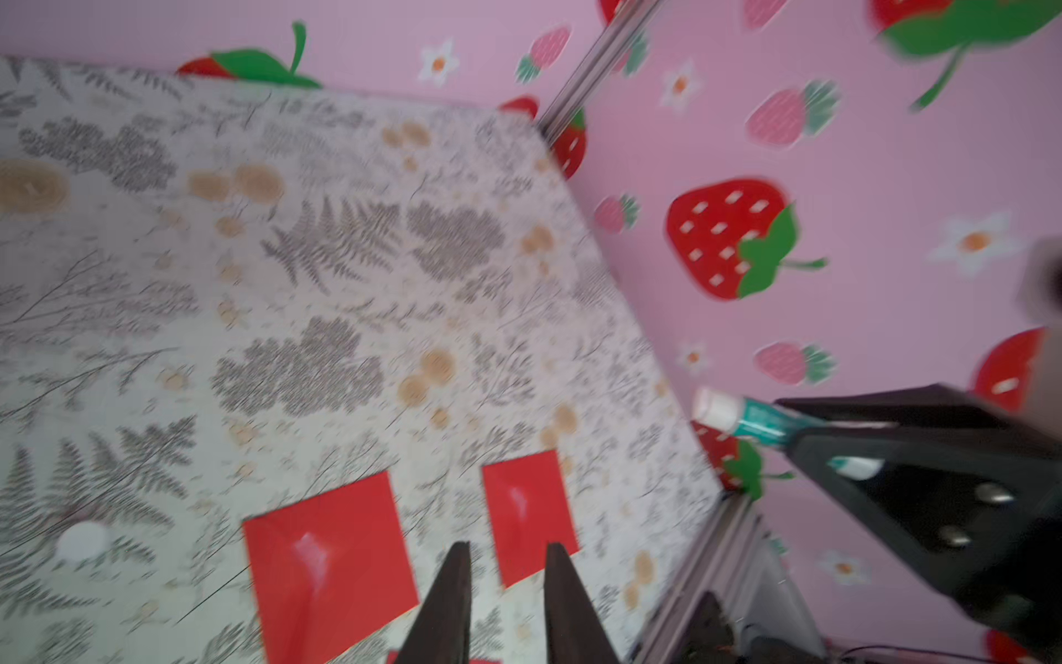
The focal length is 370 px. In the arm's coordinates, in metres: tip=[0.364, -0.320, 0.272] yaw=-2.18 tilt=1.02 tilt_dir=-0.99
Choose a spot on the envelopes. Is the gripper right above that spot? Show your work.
Envelopes: at (331, 563)
Going straight down, the gripper lands at: (354, 540)
Gap right in the picture ≈ -0.013 m
Gap up in the picture ≈ -0.014 m
Picture right, in the arm's axes = (cos(yaw), sin(yaw)) = (cos(-2.18), sin(-2.18)) = (-0.572, -0.820)
Picture up, in the arm's axes = (-sin(yaw), cos(yaw)) = (0.820, -0.572)
Move = gap right × picture right + gap up × picture up = -0.013 × (-0.572, -0.820) + (-0.014) × (0.820, -0.572) = (-0.004, 0.019) m
Goal = tip + move = (0.364, -0.320) + (-0.004, 0.019) = (0.360, -0.301) m
Distance to move = √((-0.004)² + 0.019²) = 0.019 m
Lined up (within 0.02 m)? 0.019 < 0.02, so yes
